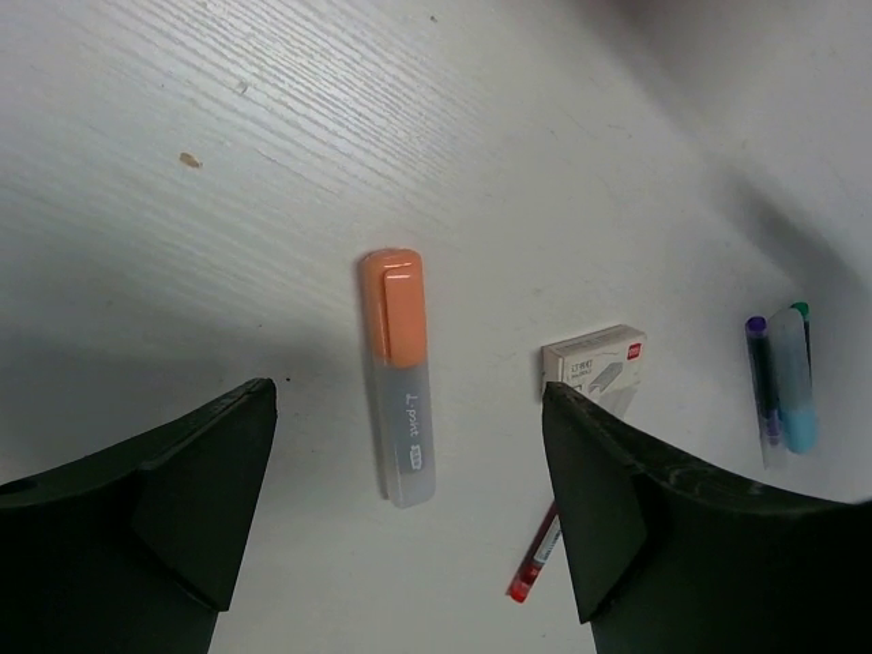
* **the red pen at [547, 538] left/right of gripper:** right
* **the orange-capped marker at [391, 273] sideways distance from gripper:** 0.8 centimetres to the left
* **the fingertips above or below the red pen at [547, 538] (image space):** above
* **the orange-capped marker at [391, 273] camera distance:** 20.5 centimetres
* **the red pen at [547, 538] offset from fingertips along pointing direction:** 2.0 centimetres
